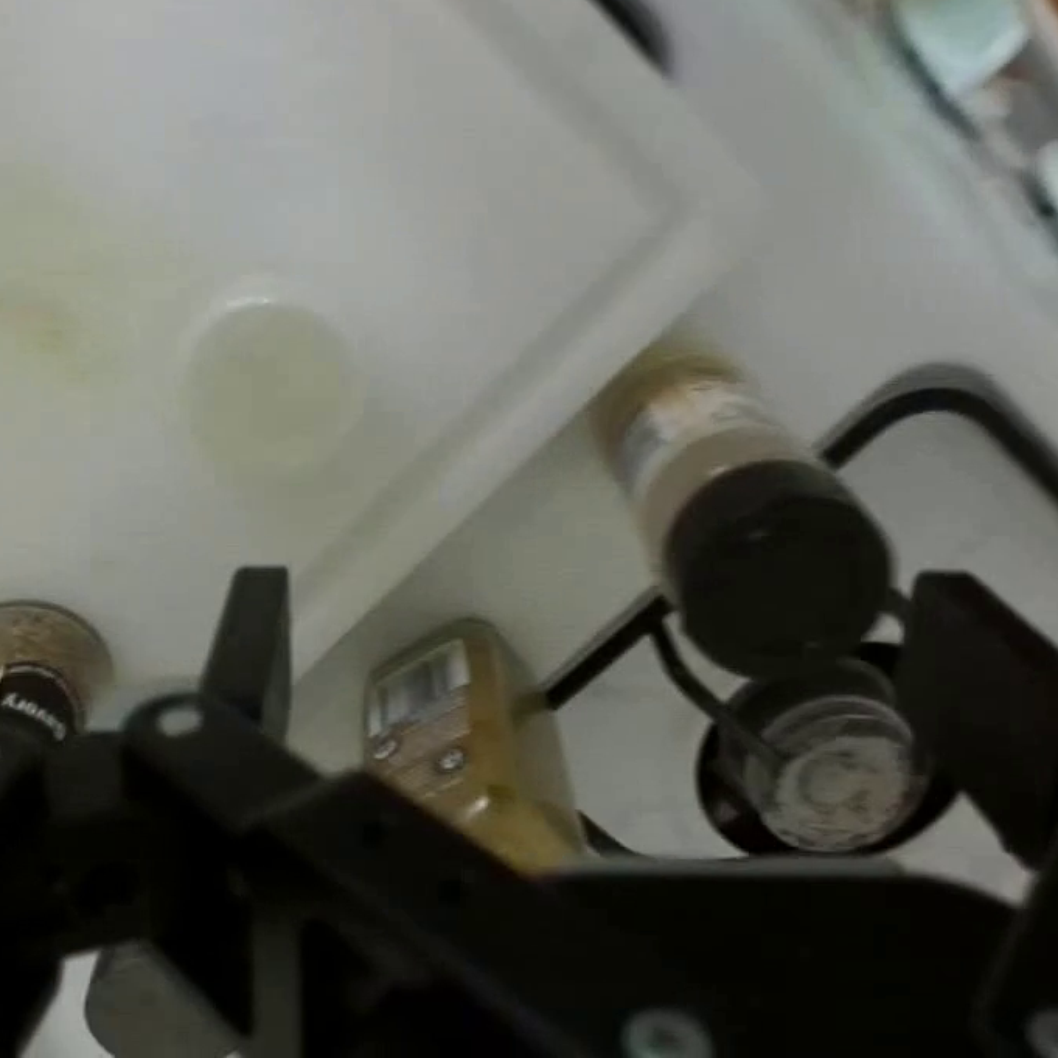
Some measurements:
<question>If the cap at [780, 570] were pushed a little toward the left edge of the frame, would it get farther from the centre?
A: no
B: yes</question>
<answer>A</answer>
<question>Would shoving the cap at [780, 570] rightward bring it closer to the middle of the picture?
A: no
B: yes</question>
<answer>A</answer>
